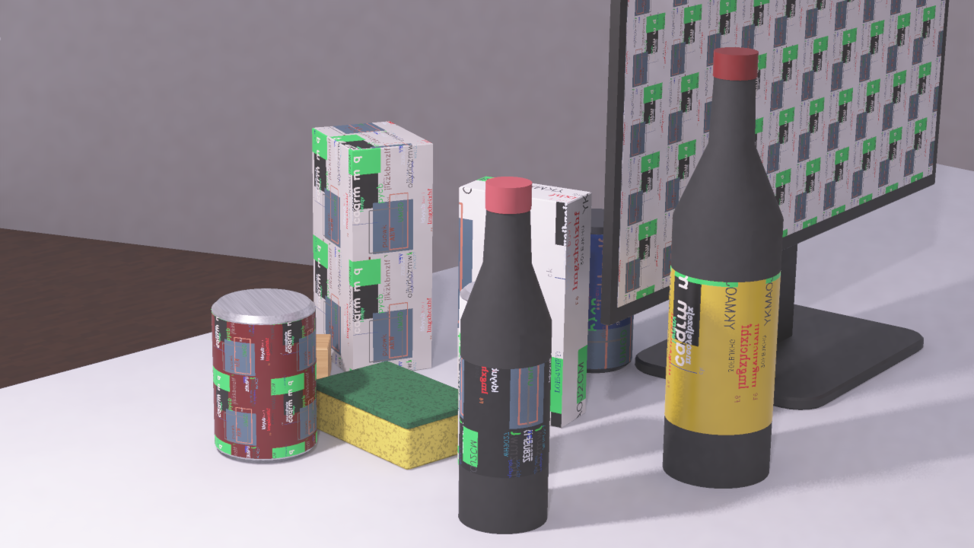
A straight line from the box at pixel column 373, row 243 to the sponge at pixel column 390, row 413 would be 0.2 meters long.
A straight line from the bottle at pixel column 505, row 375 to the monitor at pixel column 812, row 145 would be 0.5 meters long.
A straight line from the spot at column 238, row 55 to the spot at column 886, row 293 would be 3.0 meters long.
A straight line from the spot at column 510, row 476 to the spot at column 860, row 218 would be 0.9 meters long.
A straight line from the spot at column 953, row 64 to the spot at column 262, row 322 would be 3.0 meters long.
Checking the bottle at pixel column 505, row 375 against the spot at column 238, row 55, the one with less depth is the bottle at pixel column 505, row 375.
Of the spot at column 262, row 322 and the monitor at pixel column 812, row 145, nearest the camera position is the spot at column 262, row 322.
